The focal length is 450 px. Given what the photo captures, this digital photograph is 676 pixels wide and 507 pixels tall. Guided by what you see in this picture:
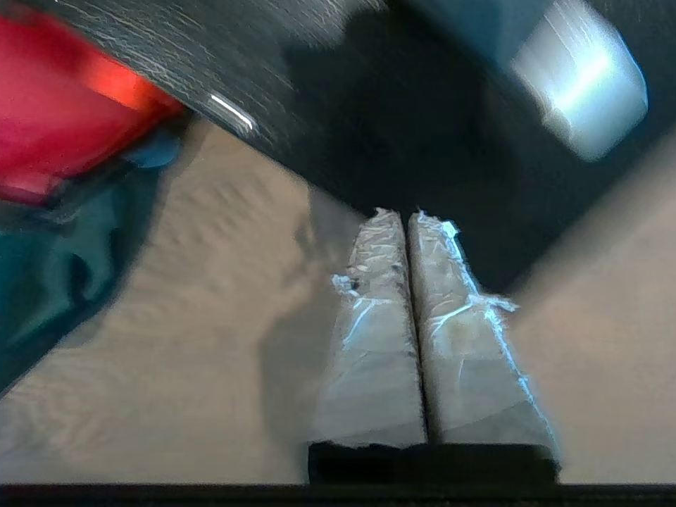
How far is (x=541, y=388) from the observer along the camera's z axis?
397 millimetres

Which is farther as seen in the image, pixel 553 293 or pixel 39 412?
pixel 39 412

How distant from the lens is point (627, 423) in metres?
0.41

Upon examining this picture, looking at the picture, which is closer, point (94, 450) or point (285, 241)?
point (285, 241)

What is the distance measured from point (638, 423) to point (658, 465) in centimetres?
7.2

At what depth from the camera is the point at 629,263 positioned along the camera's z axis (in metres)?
0.33

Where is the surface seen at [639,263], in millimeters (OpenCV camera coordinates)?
(226, 7, 325)

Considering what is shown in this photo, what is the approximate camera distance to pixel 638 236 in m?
0.32

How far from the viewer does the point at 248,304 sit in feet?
1.25

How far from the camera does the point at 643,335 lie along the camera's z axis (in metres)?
0.36

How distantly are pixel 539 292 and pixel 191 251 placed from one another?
27.4 cm

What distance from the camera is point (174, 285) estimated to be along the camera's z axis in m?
0.38

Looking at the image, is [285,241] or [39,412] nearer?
[285,241]

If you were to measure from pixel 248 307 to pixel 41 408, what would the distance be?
26.4 cm

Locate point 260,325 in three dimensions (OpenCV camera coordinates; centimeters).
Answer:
(-6.5, 6.2, 39.1)

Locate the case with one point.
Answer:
(406, 105)

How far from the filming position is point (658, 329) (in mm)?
353

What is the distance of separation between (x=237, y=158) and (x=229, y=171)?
0.038 ft
